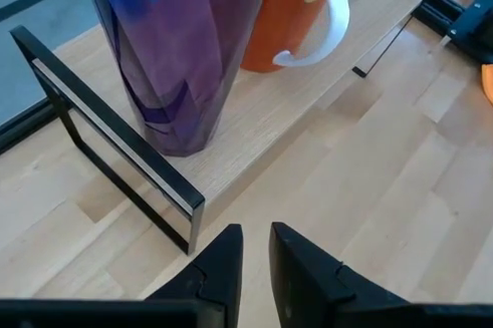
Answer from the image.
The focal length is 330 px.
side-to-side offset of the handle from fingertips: It's 6.6cm to the right.
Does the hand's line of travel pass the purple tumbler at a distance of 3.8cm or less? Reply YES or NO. NO
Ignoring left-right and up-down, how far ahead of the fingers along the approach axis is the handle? 14.3cm ahead.
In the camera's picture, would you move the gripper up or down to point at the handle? Camera frame says up.
